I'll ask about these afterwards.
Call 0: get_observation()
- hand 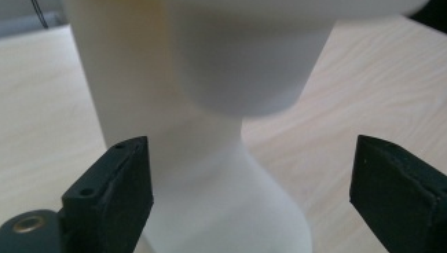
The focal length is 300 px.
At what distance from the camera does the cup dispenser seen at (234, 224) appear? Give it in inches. About 8.2 inches from the camera.
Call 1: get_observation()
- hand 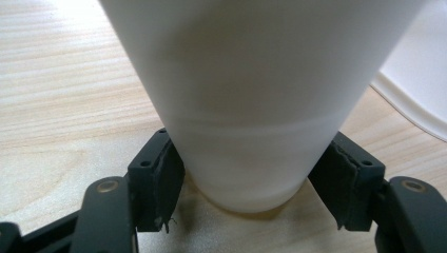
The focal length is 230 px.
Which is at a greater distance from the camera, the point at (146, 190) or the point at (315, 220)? the point at (315, 220)
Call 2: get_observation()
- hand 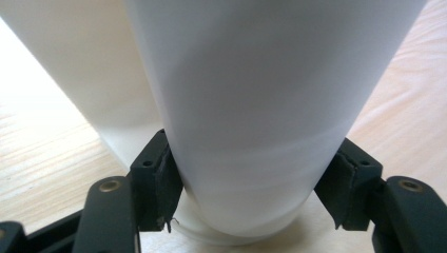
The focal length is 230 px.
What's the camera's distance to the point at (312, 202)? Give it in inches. It's roughly 4.8 inches from the lens.
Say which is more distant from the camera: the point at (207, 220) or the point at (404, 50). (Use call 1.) Looks like the point at (404, 50).
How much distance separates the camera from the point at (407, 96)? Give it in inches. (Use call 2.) The depth is 6.7 inches.
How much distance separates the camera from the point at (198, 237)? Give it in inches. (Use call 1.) It's roughly 3.8 inches from the lens.
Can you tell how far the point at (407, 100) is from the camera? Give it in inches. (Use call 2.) Estimated at 6.6 inches.
